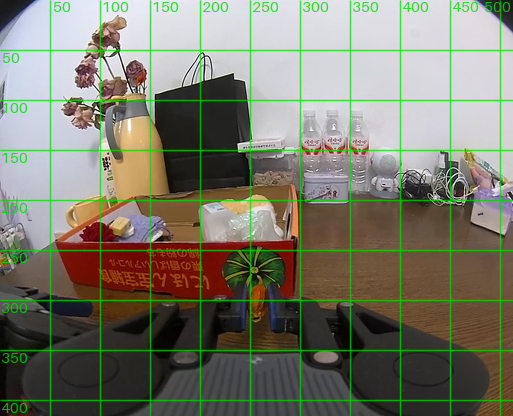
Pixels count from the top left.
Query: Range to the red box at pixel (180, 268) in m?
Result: Roughly 0.226 m from the viewpoint.
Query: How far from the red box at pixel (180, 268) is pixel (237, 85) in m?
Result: It comes to 0.482 m.
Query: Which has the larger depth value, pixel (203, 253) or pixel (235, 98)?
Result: I'd go with pixel (235, 98).
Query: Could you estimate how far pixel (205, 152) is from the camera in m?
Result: The depth is 0.571 m.
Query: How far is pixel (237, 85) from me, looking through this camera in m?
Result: Somewhere near 0.502 m.
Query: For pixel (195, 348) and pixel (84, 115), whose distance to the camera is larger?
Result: Pixel (84, 115) lies farther out.
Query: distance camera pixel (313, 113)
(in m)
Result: 0.549 m or so.
